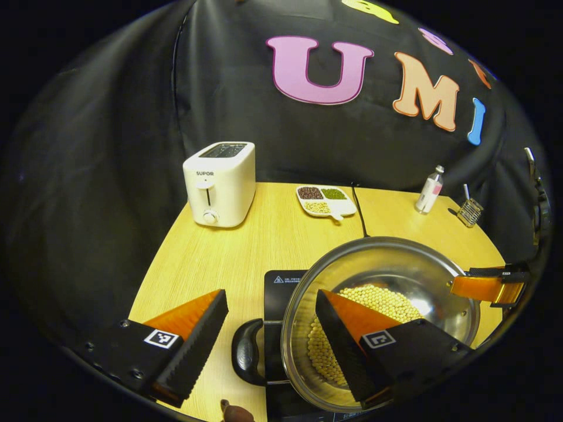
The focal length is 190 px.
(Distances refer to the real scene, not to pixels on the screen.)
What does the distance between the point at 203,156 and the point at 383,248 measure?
363mm

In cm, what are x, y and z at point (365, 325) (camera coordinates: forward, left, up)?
(8.1, -4.9, -7.4)

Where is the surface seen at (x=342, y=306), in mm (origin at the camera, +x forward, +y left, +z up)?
(109, -43, -74)

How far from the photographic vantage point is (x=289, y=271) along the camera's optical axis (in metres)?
0.23

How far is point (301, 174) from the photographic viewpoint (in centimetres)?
60.8

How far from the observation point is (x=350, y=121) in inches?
18.69

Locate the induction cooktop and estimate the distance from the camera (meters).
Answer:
[281, 284], 0.211 meters

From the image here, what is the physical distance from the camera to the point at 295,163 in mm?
584

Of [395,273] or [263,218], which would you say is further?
[263,218]

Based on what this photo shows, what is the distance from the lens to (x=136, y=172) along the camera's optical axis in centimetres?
33.5

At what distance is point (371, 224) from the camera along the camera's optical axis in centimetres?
41.7

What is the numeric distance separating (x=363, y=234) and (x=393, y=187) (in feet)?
1.18

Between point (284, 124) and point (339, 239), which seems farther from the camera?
point (284, 124)

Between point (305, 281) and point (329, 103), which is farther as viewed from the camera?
point (329, 103)

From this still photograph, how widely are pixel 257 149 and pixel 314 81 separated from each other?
1.002 ft

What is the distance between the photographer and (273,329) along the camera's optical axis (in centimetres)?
15.9

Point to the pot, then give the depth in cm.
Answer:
[383,281], 19.7 cm

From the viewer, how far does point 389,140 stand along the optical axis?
0.50 metres

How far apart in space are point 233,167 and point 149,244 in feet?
1.10
